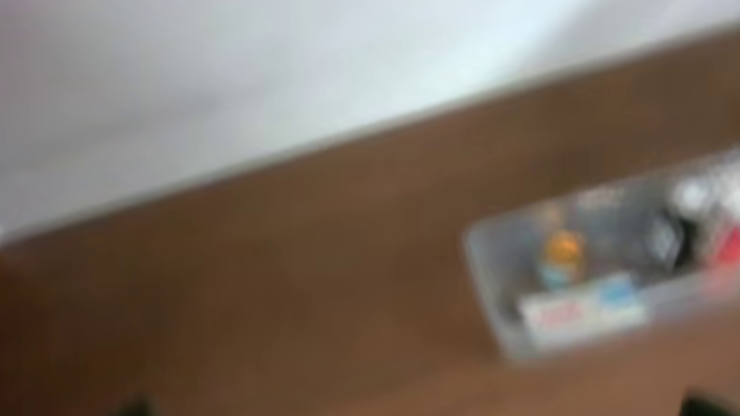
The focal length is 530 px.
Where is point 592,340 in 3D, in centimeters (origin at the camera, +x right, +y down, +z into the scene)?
(24.1, 14.3, 54.6)

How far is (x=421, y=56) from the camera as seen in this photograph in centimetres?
76.2

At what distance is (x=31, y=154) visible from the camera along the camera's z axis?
0.753 metres

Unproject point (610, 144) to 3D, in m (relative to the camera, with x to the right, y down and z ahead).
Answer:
(0.336, -0.089, 0.714)

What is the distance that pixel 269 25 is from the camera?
69.0cm

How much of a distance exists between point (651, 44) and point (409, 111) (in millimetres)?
409

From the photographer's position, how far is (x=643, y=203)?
0.571m

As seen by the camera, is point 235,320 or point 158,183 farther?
point 158,183

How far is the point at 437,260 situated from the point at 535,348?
16.5 cm

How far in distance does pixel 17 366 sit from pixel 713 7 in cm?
111.2

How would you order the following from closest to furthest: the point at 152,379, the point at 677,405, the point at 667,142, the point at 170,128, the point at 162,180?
1. the point at 677,405
2. the point at 152,379
3. the point at 667,142
4. the point at 170,128
5. the point at 162,180

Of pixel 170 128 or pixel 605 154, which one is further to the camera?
pixel 170 128

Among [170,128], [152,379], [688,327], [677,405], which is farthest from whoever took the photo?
[170,128]

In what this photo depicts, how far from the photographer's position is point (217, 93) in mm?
743

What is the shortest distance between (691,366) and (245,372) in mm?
486

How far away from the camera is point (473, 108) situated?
821 mm

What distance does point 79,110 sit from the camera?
720 millimetres

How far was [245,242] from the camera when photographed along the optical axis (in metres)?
0.743

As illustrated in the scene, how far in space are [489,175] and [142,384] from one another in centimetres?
50.8

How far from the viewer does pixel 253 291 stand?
68.7 cm

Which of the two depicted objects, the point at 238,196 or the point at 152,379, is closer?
the point at 152,379

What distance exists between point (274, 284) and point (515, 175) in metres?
0.352

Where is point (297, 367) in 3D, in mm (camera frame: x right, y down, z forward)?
(-81, 182, 605)
